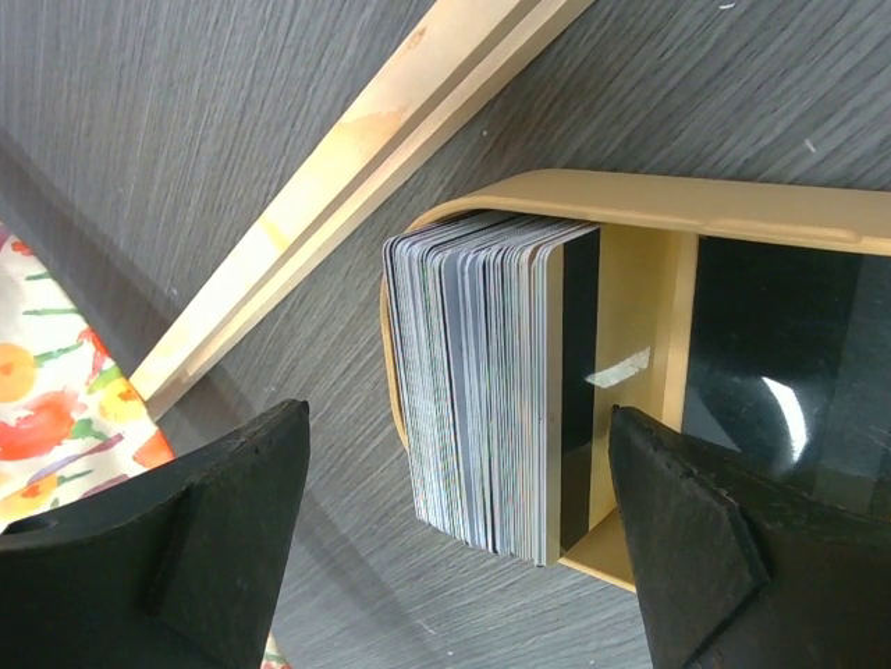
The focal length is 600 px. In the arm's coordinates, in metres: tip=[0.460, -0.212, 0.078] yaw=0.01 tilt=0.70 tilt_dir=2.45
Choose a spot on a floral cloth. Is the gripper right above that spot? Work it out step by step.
Floral cloth: pixel (14, 424)
Where the gripper would land: (457, 410)
Error right in the image ≈ -0.208 m
Error up in the image ≈ -0.062 m
Image right, in the arm's axes = (cos(yaw), sin(yaw)) = (cos(0.01), sin(0.01)) = (1.000, 0.010)
Image up, in the arm's axes = (-sin(yaw), cos(yaw)) = (-0.010, 1.000)
Move = error right × image right + error up × image up = -0.208 × (1.000, 0.010) + (-0.062) × (-0.010, 1.000) = (-0.207, -0.064) m
Goal = tip + move = (0.460, -0.212) + (-0.207, -0.064) = (0.253, -0.276) m
Length of the move = √((-0.207)² + (-0.064)²) = 0.217 m
Lined up (within 0.02 m)? 0.217 ≥ 0.02, so no
